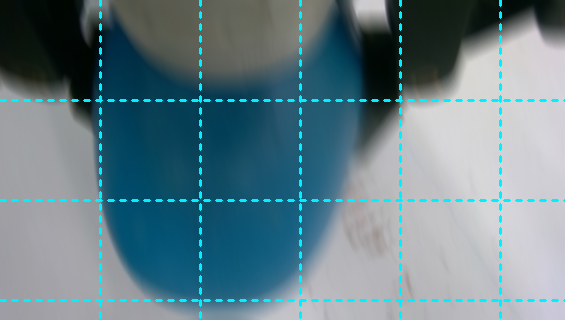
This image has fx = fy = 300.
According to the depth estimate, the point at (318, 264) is 20.1 cm from the camera.
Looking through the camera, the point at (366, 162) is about 22.2 cm away.
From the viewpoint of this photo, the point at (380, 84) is 8.2 cm away.
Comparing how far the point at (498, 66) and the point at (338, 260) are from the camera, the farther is the point at (498, 66).
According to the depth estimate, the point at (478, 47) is 25.1 cm from the camera.
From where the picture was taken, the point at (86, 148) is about 22.0 cm away.
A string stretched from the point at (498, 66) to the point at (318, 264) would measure 21.6 cm.
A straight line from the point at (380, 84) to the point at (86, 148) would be 21.8 cm long.
